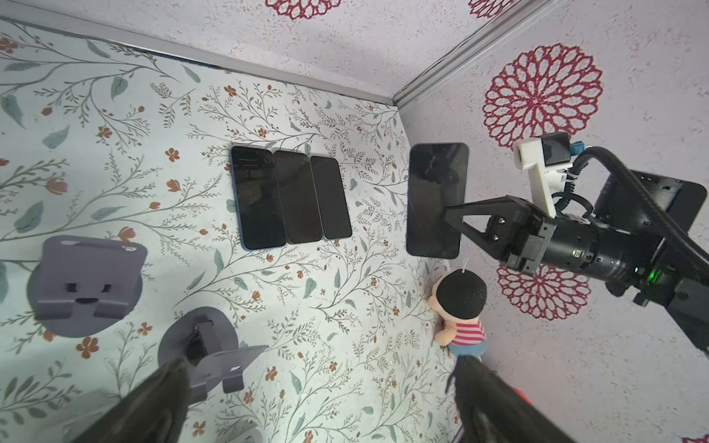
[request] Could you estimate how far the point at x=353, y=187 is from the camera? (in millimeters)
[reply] around 567 millimeters
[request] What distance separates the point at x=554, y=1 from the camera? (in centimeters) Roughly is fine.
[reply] around 60 centimeters
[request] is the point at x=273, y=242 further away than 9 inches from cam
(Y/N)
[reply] Y
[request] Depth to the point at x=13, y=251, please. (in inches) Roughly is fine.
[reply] around 9 inches
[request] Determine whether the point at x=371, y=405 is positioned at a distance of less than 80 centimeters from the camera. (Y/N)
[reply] Y
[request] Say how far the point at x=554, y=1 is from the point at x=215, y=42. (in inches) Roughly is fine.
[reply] around 26 inches
